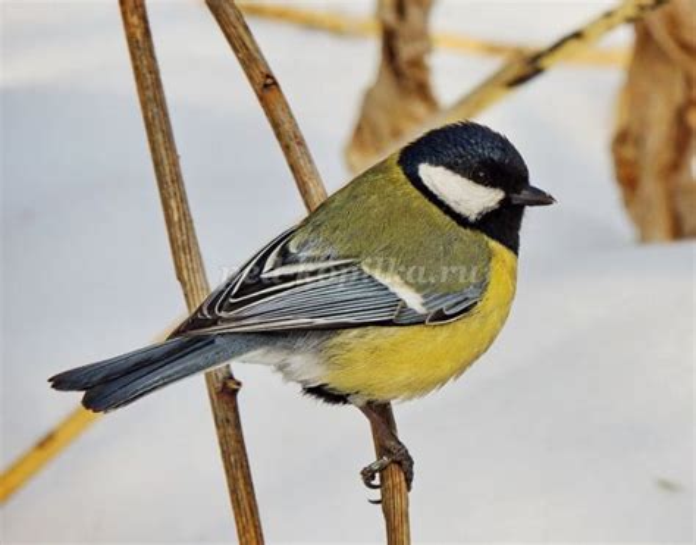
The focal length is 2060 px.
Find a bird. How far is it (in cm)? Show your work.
Position in the image: (361, 290)
Edge pixels: (88, 409), (546, 193)
Span in the image = √((546 - 88)² + (409 - 193)²) = 506 px
Real span ≈ 12.8 cm
Depth = focal length × real span / span in the image = 2060 × 12.8 / 506 = 52.1 cm
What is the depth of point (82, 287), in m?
0.704
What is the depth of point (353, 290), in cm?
51.7
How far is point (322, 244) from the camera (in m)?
0.524
